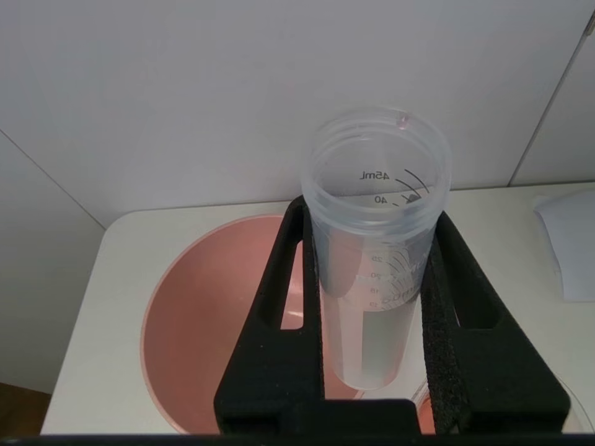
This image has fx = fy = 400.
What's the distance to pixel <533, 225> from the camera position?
About 33.5 centimetres.
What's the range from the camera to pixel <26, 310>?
I'd say 55.6 centimetres.
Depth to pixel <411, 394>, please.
About 28.0 centimetres from the camera.
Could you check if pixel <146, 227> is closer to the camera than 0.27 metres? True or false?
False.
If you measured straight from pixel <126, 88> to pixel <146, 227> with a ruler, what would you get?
15.4 centimetres
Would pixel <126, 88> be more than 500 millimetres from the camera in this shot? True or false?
False.
